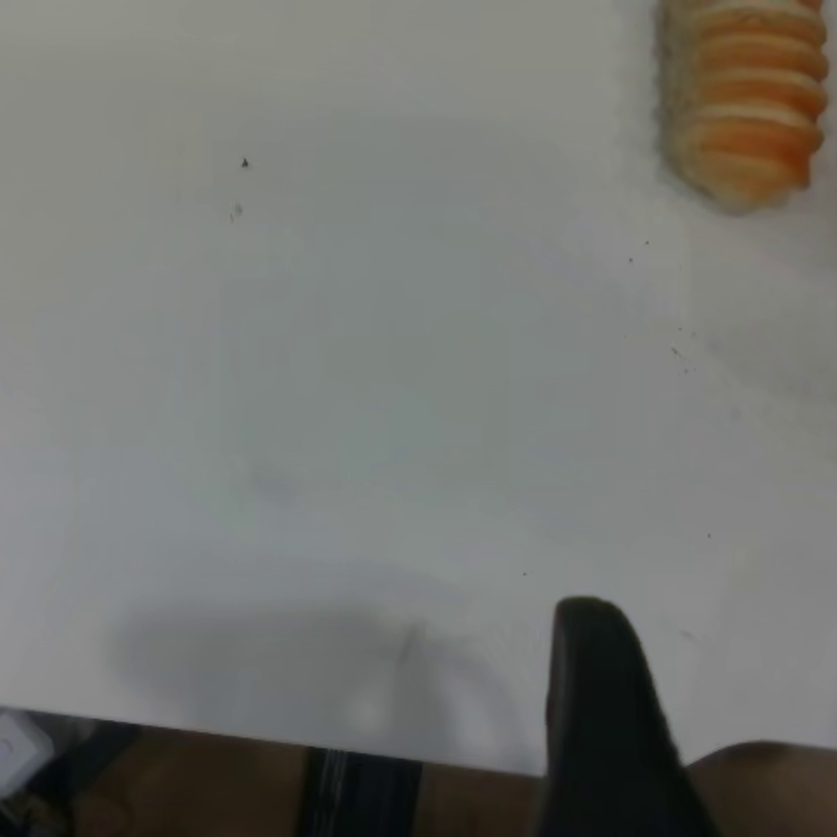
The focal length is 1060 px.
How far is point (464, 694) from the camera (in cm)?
41.4
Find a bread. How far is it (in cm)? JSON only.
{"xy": [745, 86], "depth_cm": 42.9}
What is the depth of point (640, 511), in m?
0.432
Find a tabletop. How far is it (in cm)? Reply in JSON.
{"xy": [248, 384], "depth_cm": 43.4}
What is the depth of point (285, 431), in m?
0.431
